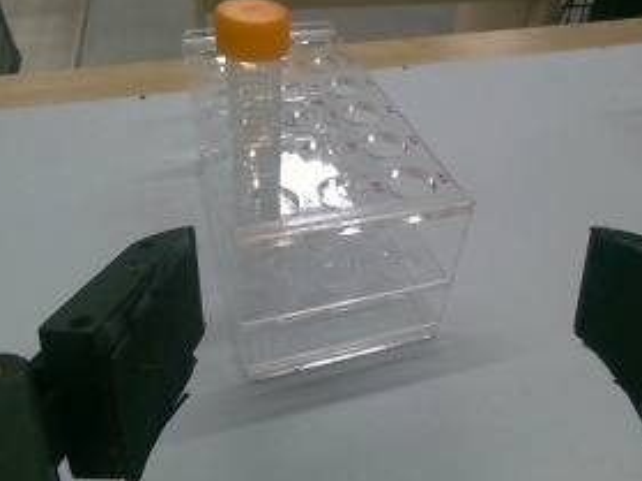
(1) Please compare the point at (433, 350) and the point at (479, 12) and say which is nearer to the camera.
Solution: The point at (433, 350).
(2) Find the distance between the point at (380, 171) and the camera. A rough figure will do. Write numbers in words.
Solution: Seventeen centimetres.
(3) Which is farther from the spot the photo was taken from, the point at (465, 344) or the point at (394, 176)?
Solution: The point at (465, 344).
